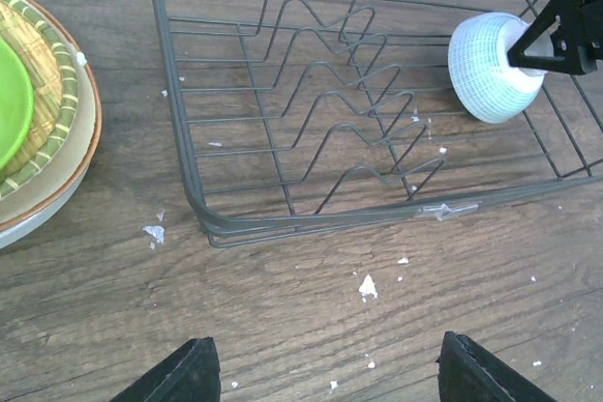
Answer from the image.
**Horizontal direction for moving the dish rack seen at (319,118) to the green plate seen at (10,82)? (left/right)
A. left
B. right**
A. left

**The green plate seen at (10,82) is fixed. To meet it, should the dish rack seen at (319,118) go farther from the camera or closer to the camera? Choose one of those two.
A. closer
B. farther**
A. closer

**To move away from the green plate seen at (10,82), should the gripper go up or down in the image?
A. down
B. up**
A. down

